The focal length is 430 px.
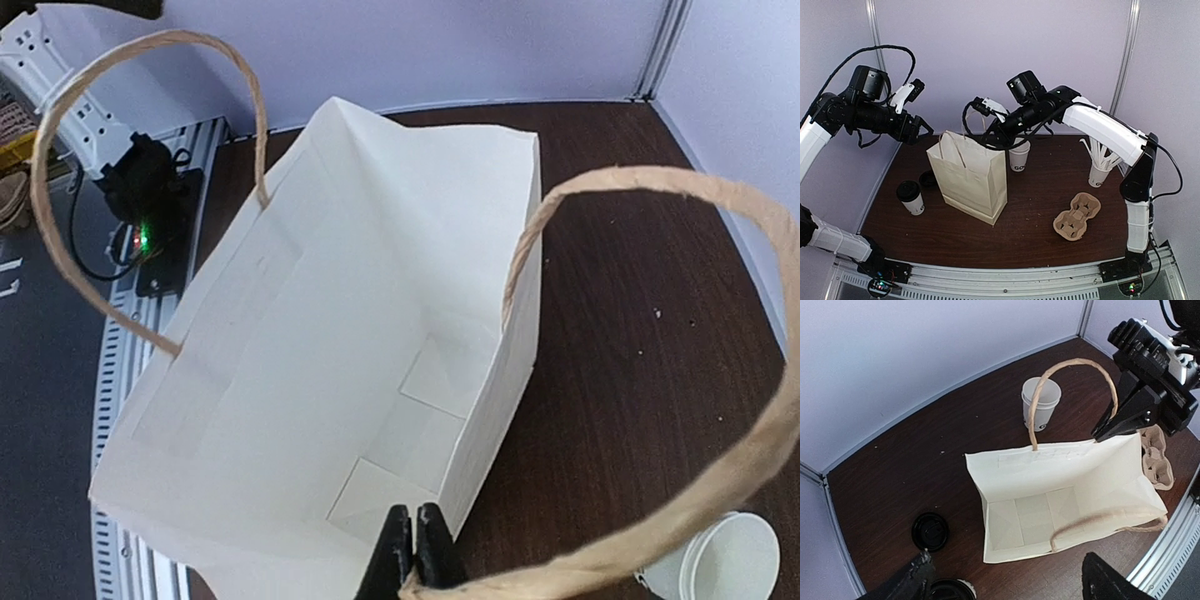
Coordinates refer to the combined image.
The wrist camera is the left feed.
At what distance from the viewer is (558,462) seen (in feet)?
1.171

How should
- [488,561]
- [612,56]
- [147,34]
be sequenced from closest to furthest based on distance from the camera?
[488,561], [147,34], [612,56]

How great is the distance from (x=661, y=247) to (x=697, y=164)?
200 mm

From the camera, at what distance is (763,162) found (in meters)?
0.396

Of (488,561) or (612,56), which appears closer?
(488,561)

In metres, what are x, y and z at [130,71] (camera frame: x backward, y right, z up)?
(-0.485, -0.416, 0.340)

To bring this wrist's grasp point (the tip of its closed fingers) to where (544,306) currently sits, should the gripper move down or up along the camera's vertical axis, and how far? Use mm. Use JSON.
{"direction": "up", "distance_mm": 46}

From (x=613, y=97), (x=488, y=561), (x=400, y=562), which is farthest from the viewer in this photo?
(x=613, y=97)

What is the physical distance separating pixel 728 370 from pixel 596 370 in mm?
174

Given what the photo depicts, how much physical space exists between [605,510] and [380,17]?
617 millimetres

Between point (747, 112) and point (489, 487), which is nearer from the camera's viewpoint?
point (489, 487)

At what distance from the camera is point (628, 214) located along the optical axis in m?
0.478

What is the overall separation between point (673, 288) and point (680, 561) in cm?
31.2

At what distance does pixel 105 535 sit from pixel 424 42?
72.3cm

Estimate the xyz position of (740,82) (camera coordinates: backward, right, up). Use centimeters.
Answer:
(-39.6, 45.1, 29.0)

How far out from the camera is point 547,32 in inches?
20.08

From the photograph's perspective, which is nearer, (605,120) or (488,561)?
(488,561)

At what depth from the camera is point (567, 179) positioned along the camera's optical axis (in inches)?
19.89

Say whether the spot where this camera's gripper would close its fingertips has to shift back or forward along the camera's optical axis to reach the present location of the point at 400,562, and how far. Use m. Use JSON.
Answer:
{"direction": "back", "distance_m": 0.024}

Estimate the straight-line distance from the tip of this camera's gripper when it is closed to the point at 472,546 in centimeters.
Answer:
29.4

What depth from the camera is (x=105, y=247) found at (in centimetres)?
49.5

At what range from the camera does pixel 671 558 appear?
23.5 centimetres

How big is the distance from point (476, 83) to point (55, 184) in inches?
29.66

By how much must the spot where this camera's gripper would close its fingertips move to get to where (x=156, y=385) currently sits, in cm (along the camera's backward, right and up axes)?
(-6.0, -10.5, 1.8)

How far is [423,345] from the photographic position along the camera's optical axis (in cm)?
40.6

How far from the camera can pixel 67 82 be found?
281mm

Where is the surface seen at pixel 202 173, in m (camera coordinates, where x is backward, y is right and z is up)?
(-0.537, -0.289, 0.173)
